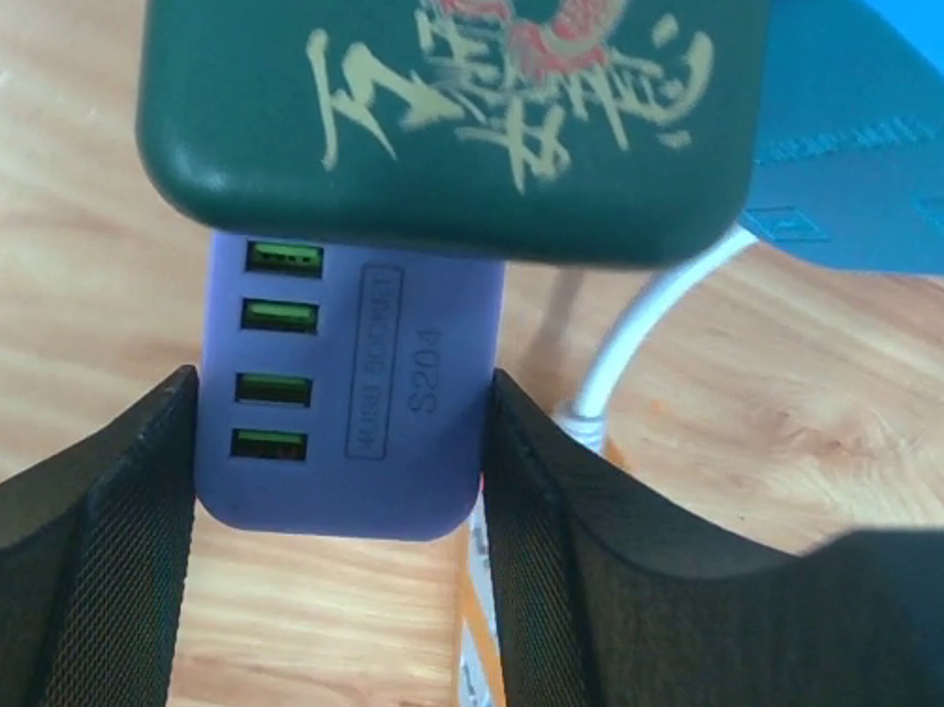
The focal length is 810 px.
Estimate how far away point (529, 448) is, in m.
0.102
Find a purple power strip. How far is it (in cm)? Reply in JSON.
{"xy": [380, 472], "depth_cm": 12.6}
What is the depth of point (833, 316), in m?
0.227
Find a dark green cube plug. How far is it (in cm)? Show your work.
Position in the image: (457, 15)
Endpoints: (149, 6), (762, 53)
Size in pixels = √((762 - 149)² + (53 - 6)²) = 615 px
True size ≈ 5.2 cm
Depth = focal length × true size / size in pixels = 810 × 5.2 / 615 = 6.8 cm
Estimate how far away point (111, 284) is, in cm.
19.0
